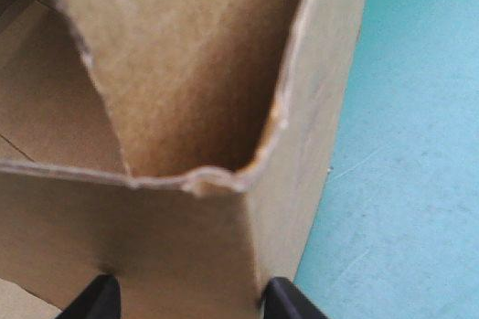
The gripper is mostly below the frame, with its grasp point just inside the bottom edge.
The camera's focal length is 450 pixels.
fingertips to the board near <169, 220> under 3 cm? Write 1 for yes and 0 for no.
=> 0
